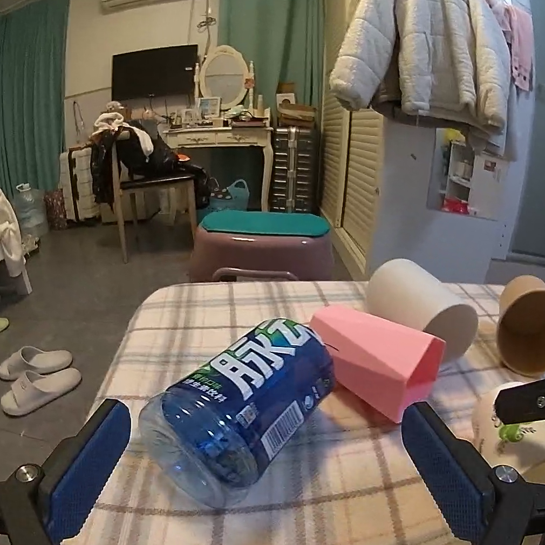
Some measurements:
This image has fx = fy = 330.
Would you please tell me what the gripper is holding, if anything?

Nothing

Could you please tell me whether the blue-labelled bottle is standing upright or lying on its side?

Lying on its side

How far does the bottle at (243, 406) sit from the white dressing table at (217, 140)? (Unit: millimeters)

2261

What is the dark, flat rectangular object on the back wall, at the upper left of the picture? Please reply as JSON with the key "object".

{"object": "television"}

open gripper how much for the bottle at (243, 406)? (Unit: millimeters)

62

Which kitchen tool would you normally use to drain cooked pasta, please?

A colander

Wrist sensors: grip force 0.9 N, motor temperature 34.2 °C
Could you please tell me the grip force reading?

0.9 N

